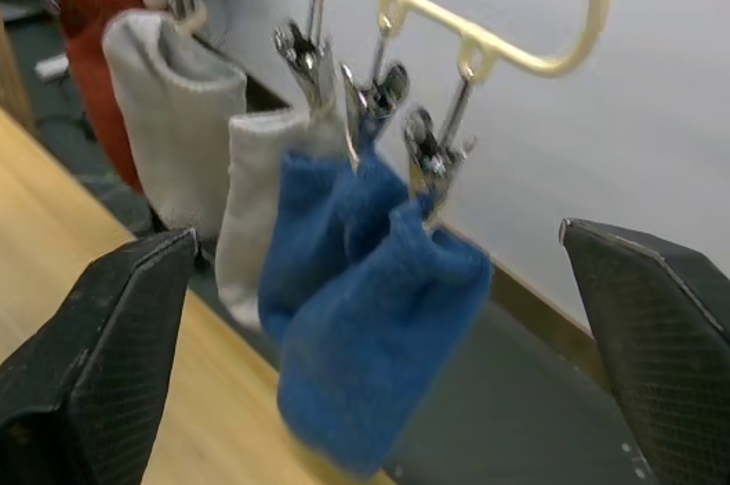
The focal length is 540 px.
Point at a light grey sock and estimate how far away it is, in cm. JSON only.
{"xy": [180, 93], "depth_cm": 30.6}
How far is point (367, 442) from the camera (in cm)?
24.6
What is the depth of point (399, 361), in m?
0.223
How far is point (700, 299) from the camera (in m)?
0.068
